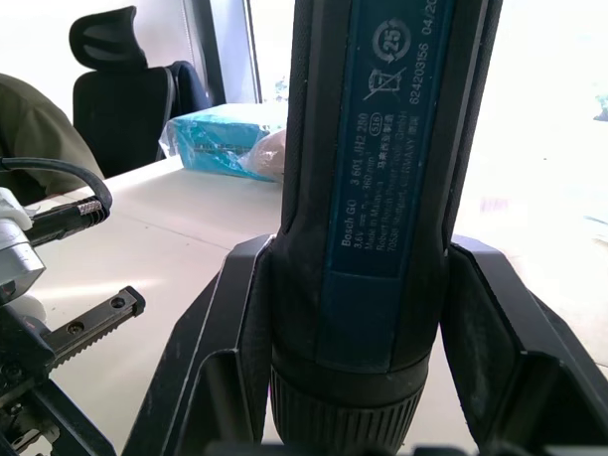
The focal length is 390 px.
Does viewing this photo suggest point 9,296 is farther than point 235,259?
Yes

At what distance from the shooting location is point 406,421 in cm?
8.7

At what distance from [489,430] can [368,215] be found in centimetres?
4.1

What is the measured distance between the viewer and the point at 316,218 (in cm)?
6.9

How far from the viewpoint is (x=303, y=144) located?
0.222 feet

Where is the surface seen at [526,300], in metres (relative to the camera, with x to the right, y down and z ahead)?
(0.037, 0.012, 0.064)

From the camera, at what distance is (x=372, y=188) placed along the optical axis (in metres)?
0.065

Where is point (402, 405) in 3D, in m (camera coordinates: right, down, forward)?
(0.021, 0.037, 0.081)

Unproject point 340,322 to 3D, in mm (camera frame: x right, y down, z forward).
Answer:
(7, 18, 74)

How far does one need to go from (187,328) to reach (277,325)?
23 mm

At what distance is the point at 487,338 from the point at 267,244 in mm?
47

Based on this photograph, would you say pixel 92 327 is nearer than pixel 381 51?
No

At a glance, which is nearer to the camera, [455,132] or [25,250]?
[455,132]

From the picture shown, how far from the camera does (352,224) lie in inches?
2.66

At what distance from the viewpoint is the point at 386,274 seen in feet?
0.229

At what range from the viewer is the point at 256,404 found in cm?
7.1

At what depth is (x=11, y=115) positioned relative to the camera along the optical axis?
31.17 inches

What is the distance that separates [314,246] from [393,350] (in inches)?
1.02

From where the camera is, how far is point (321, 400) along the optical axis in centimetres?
7.9
